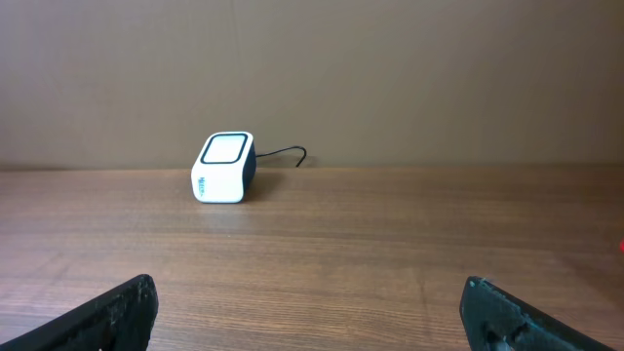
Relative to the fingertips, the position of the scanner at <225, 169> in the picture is higher.
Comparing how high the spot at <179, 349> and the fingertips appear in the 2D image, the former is lower.
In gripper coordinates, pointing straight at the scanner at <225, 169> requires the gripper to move down.
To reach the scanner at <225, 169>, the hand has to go left.
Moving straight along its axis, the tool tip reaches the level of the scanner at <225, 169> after 15.7 inches.
